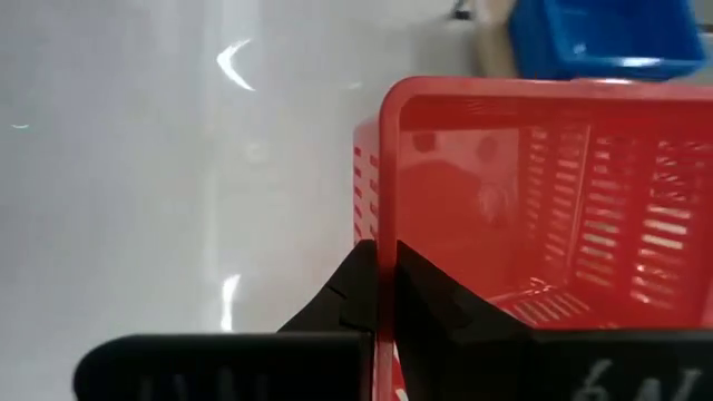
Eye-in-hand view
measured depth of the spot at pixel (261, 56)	14.4 in.
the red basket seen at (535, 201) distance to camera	7.4 in.
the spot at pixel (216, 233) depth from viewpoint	12.4 in.
